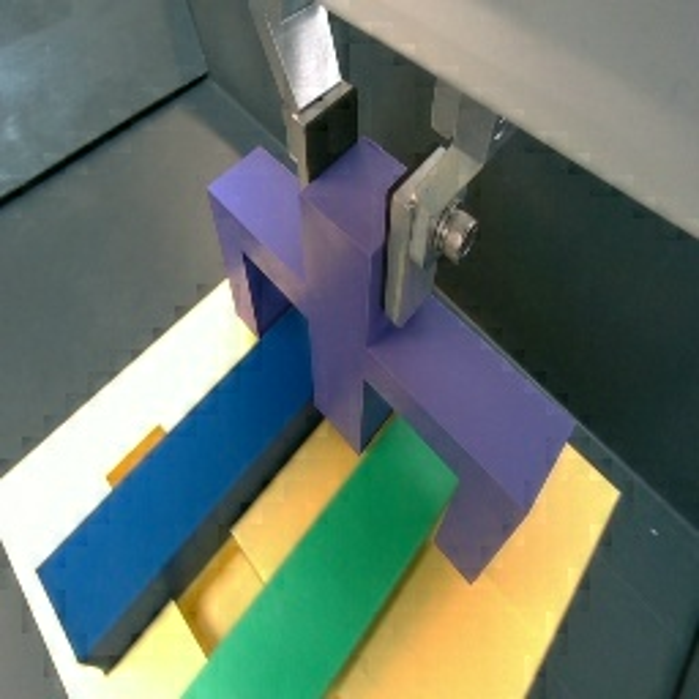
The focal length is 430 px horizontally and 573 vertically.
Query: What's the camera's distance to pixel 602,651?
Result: Pixel 602,651 sits about 0.234 meters away.
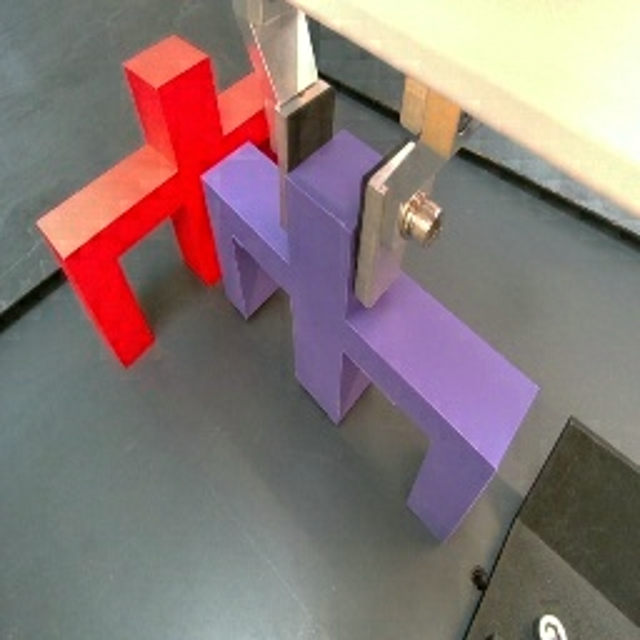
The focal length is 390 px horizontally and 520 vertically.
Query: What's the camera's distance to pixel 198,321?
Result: Pixel 198,321 sits about 0.239 meters away.
